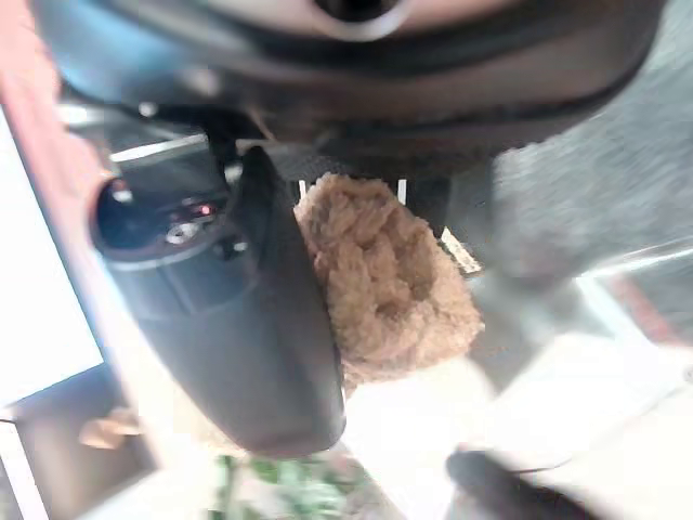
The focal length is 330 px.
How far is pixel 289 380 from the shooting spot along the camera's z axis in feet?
0.25

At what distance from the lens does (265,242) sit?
6.2cm

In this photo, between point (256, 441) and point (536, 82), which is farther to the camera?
point (256, 441)

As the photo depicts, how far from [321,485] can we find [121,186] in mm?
1088

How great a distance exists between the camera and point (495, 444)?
374mm

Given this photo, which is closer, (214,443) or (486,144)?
(486,144)

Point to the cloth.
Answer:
(390, 282)

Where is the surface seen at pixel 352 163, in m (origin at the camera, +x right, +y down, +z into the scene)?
(0.001, -0.023, 0.070)

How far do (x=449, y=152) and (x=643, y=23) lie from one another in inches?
1.20

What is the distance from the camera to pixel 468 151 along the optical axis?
64mm

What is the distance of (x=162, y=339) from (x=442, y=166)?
0.07m

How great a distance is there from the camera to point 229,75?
1.88 inches

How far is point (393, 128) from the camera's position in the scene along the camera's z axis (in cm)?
5.7

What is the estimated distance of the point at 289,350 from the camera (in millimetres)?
74

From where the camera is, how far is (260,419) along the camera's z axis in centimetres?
8.1

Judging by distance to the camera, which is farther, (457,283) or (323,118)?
(457,283)

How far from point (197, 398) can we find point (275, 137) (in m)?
0.06

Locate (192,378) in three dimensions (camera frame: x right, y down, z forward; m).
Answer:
(-0.033, 0.024, 0.071)
